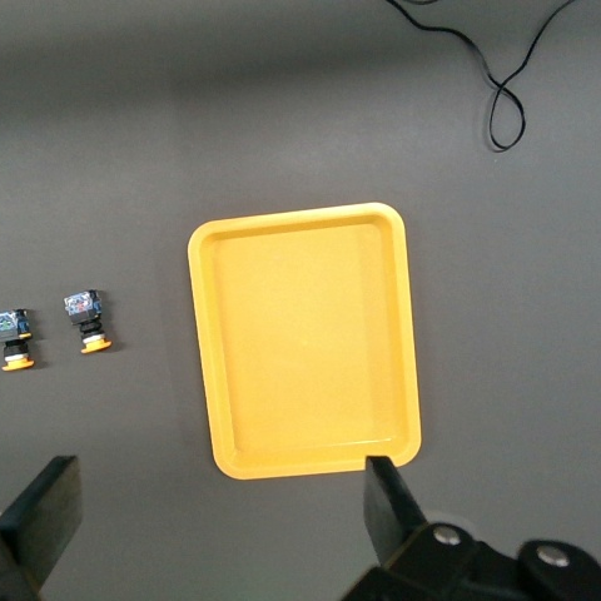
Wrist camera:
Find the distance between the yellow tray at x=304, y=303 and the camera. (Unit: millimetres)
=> Around 627 millimetres.
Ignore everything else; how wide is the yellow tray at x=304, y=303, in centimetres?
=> Around 26.2 centimetres.
